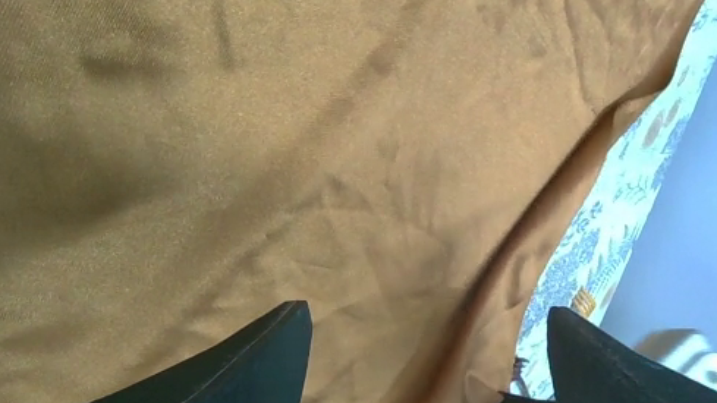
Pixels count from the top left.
The cloth at (349, 101) sits 9 centimetres from the gripper's fingertips.
